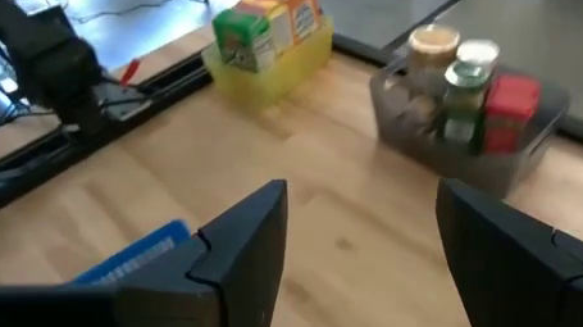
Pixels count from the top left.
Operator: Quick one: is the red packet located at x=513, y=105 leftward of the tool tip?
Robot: no
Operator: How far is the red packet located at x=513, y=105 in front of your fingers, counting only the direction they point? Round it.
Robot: 32 cm
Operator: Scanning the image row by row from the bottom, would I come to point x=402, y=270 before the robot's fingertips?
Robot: yes
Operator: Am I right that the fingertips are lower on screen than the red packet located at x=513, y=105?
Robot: yes
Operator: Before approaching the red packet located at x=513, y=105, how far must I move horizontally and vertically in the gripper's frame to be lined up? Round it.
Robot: right: 17 cm / down: 7 cm
